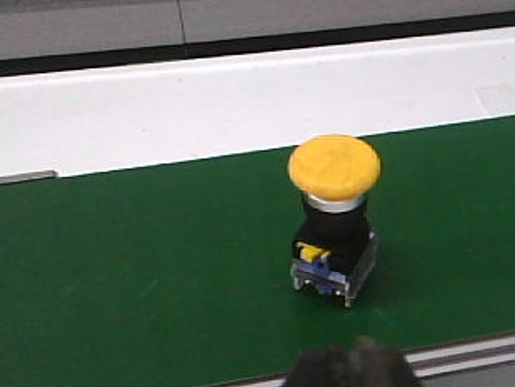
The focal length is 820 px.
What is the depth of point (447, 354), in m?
0.363
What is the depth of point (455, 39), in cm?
65.8
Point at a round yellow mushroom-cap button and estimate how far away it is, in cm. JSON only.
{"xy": [332, 167], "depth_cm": 33.8}
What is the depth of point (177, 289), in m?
0.384
